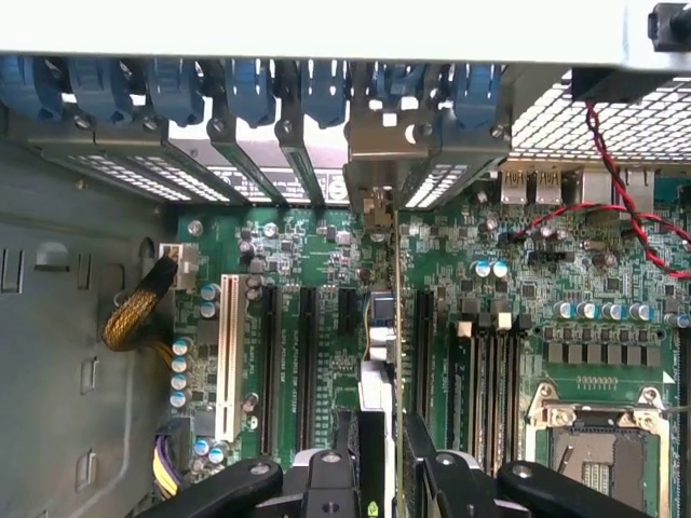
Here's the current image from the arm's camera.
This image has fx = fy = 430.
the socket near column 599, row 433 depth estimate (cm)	22
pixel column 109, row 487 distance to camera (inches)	7
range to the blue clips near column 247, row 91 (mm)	111
